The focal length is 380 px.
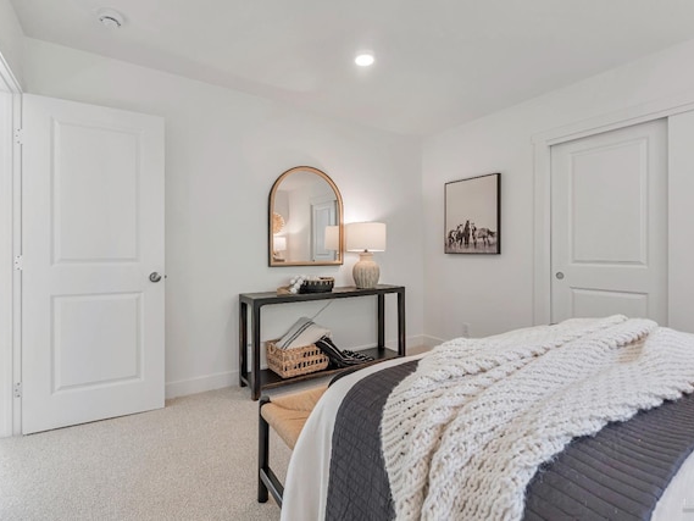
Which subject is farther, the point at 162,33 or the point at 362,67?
the point at 362,67

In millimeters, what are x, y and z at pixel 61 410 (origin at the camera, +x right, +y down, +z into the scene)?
(-1662, 873, 2136)

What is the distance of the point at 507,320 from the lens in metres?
3.27

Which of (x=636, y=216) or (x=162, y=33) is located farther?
(x=636, y=216)

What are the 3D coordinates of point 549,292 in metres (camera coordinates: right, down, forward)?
(1.59, 0.25, 3.02)

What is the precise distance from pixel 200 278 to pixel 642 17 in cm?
308

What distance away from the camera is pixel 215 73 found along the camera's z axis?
8.49 ft

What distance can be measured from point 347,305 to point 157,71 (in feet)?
7.68

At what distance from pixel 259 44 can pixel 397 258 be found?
2.30m

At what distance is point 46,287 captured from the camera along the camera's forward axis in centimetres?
210

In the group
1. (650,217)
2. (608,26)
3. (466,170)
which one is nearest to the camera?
(608,26)

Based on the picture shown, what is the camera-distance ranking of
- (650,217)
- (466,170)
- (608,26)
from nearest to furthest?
(608,26)
(650,217)
(466,170)

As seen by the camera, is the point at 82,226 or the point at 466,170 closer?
the point at 82,226

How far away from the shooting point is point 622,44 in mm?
2300

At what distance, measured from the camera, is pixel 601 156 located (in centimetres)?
273

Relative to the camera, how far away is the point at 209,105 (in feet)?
9.02

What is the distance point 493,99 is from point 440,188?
977 millimetres

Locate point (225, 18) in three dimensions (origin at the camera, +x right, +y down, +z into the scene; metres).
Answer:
(-0.65, -1.29, 1.99)

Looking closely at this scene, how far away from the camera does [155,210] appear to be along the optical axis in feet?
7.91

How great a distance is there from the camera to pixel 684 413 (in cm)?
84

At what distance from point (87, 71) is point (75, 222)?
0.97m

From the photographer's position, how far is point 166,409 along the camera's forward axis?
2415 mm

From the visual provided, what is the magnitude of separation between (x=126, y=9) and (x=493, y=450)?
2478 millimetres
